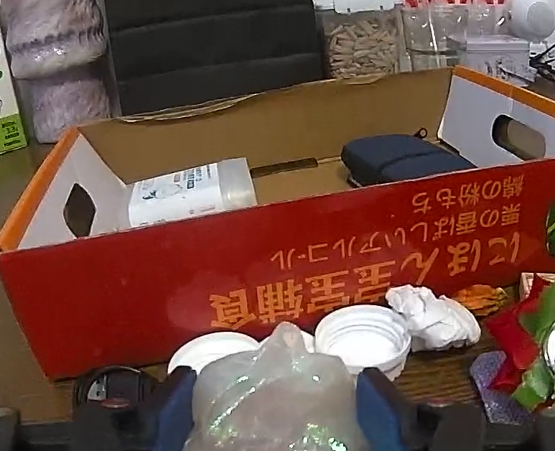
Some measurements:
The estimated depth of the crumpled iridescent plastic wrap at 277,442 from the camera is 0.130 m.
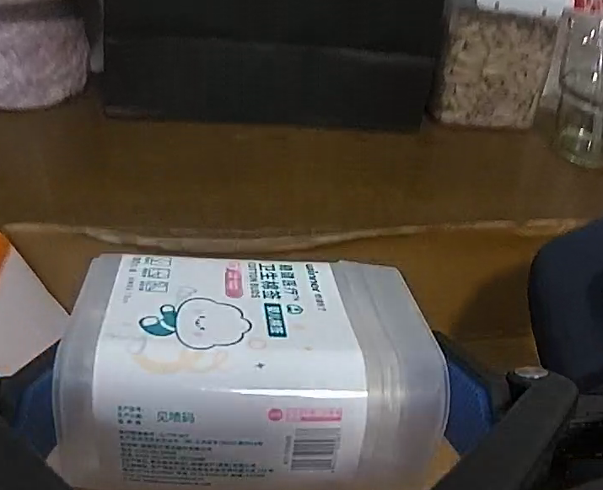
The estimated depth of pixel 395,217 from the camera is 0.399 m.
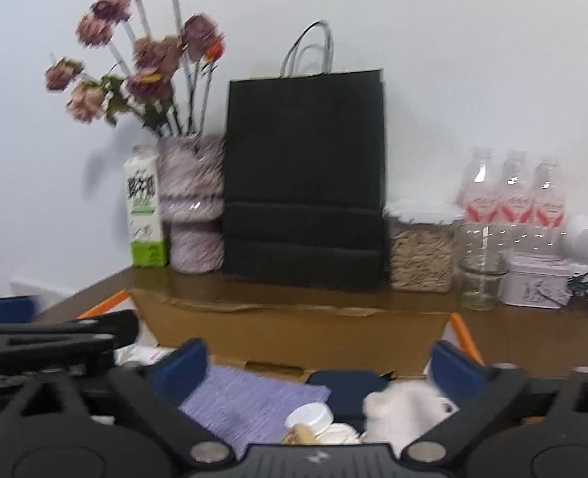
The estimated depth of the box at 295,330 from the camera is 0.325 m.
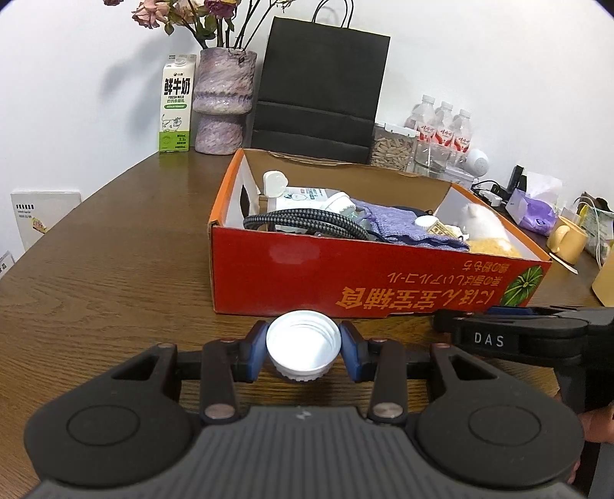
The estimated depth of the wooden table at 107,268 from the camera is 0.217 m.
